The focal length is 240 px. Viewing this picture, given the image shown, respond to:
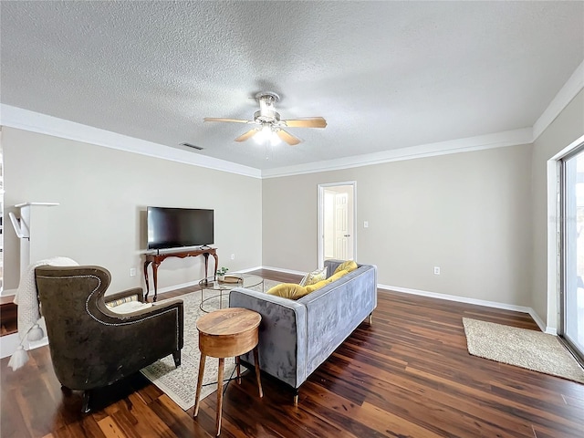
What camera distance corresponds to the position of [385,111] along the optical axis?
2795 mm

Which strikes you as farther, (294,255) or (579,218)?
(294,255)

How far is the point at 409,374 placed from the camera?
2020 millimetres

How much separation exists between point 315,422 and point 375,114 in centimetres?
302

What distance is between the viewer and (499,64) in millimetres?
1920

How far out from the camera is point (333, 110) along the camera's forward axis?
9.11 ft

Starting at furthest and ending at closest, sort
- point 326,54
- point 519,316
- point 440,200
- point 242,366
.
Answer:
point 440,200 → point 519,316 → point 242,366 → point 326,54

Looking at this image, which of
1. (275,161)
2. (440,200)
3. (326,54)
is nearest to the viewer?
(326,54)

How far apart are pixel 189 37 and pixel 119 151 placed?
277 centimetres

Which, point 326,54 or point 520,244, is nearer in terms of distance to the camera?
point 326,54

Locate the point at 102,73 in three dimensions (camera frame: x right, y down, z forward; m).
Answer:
(-1.65, -1.27, 2.08)

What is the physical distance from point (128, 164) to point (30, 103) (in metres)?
1.24

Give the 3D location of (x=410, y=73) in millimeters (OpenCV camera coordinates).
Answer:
(1014, -1249, 2051)

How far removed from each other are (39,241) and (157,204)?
1535 millimetres

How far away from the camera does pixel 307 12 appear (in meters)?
1.46

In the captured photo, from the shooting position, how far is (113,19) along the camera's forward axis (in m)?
1.52

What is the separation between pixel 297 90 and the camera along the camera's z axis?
2.33m

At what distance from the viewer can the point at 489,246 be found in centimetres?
355

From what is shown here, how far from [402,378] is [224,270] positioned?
2567mm

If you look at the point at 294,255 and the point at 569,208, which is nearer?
the point at 569,208

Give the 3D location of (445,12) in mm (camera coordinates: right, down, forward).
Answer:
(929, -1249, 1444)

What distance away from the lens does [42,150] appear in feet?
9.71

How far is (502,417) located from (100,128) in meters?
5.15
